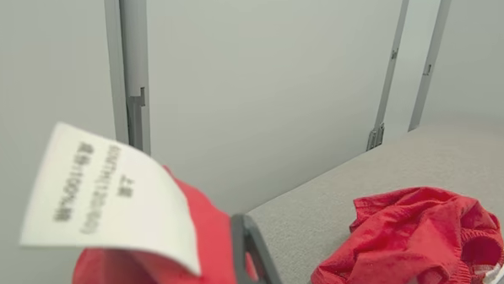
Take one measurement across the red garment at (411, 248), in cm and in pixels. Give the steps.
True size ≈ 19.2 cm
Opposite edges: (338, 248), (503, 249)
Size in the image = √((503 − 338)² + (249 − 248)²) = 165 px
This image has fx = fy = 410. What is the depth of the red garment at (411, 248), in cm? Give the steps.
Depth = focal length × true size / size in the image = 410 × 19.2 / 165 = 47.7 cm
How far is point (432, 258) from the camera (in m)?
0.40
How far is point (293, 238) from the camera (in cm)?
58.1
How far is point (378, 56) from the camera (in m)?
1.36
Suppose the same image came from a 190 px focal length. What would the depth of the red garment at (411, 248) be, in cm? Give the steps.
Depth = focal length × true size / size in the image = 190 × 19.2 / 165 = 22.1 cm
